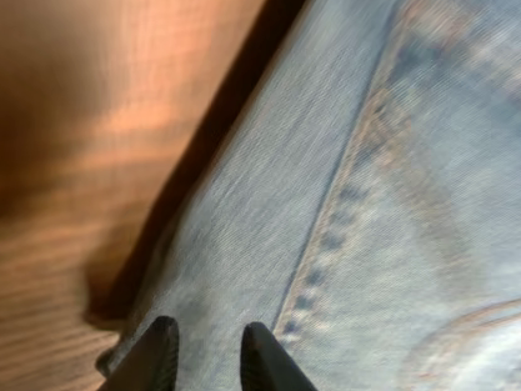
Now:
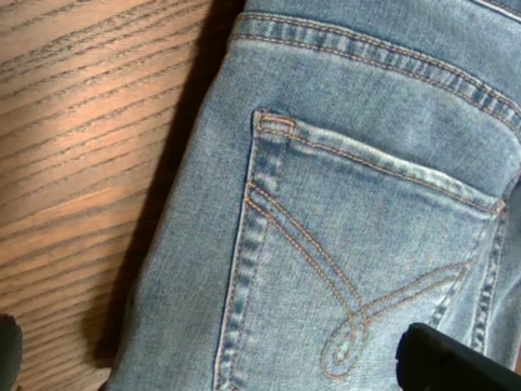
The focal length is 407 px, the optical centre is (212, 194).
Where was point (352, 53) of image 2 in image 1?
out of view
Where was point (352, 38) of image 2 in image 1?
out of view
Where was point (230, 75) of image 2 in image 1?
out of view
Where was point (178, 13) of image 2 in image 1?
out of view
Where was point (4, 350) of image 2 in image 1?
on the gripper
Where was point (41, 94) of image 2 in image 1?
out of view
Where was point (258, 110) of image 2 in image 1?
out of view
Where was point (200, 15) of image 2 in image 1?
out of view
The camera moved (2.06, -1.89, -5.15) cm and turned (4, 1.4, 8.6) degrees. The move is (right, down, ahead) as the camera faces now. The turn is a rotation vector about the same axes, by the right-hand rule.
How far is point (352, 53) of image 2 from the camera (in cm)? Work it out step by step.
Match in image 1: out of view, so can't triangulate
Depth by eye ≈ 16.0 cm
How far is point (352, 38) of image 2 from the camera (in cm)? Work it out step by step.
Match in image 1: out of view, so can't triangulate
Depth by eye ≈ 16.0 cm
